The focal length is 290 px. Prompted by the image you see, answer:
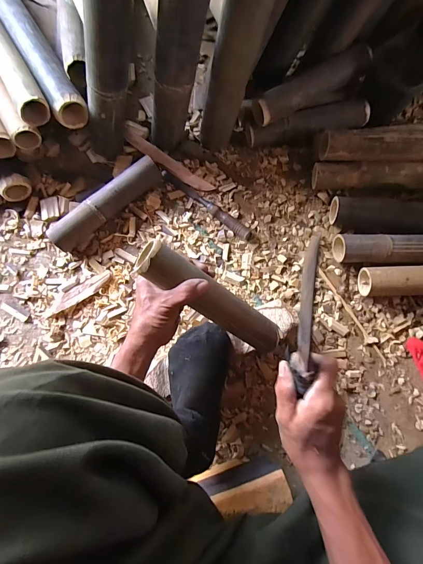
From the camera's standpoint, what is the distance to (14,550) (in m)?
0.10

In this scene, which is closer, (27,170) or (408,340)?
(408,340)

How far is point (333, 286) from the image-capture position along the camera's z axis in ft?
1.97

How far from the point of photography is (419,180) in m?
0.60

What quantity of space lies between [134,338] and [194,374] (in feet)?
0.48

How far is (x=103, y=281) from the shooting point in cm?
61.4

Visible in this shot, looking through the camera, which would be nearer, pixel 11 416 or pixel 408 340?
pixel 11 416

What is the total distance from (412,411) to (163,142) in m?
0.74

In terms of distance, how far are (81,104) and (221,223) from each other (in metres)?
0.36

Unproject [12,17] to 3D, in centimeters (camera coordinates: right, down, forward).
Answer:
(-42.2, -56.0, 62.5)

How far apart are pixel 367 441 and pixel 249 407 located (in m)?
0.22

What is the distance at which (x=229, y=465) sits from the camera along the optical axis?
539 millimetres

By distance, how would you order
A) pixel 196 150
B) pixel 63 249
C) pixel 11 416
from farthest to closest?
pixel 196 150 → pixel 63 249 → pixel 11 416

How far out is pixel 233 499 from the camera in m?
0.44

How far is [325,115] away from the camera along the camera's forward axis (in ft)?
2.08

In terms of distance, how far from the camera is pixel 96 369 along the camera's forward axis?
0.715 ft

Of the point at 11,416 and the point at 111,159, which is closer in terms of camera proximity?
the point at 11,416

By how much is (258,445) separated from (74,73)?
80.0 centimetres

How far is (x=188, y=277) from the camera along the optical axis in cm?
41.0

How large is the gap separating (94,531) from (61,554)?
0.02 m

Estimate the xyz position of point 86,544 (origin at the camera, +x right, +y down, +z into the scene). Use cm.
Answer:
(-5.4, 11.4, 12.8)

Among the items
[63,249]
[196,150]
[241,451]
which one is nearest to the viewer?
[241,451]

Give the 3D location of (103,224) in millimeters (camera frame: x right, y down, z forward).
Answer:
(-236, -125, 642)
